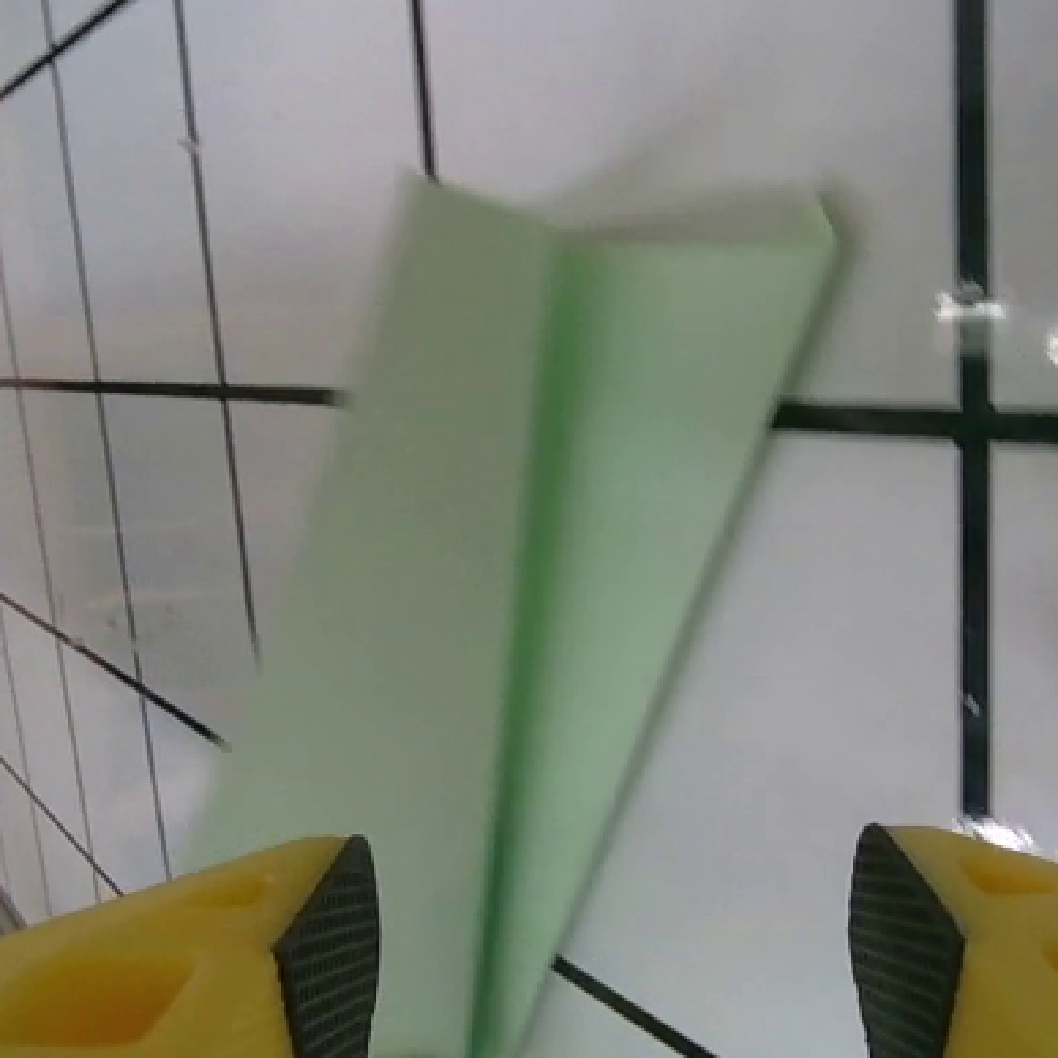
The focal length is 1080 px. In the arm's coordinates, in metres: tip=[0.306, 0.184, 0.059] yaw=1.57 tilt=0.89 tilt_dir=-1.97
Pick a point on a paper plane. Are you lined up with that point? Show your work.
Paper plane: at (538, 590)
Going straight down, the gripper lands at: (933, 737)
Error right in the image ≈ -0.073 m
Error up in the image ≈ 0.005 m
Image right, in the arm's axes = (cos(yaw), sin(yaw)) = (cos(1.57), sin(1.57)) = (0.001, 1.000)
Image up, in the arm's axes = (-sin(yaw), cos(yaw)) = (-1.000, 0.001)
Move = error right × image right + error up × image up = -0.073 × (0.001, 1.000) + 0.005 × (-1.000, 0.001) = (-0.005, -0.073) m
New position = tip + move = (0.306, 0.184) + (-0.005, -0.073) = (0.301, 0.111) m
Distance to move = √((-0.005)² + (-0.073)²) = 0.073 m
Lined up (within 0.02 m)? 0.073 ≥ 0.02, so no
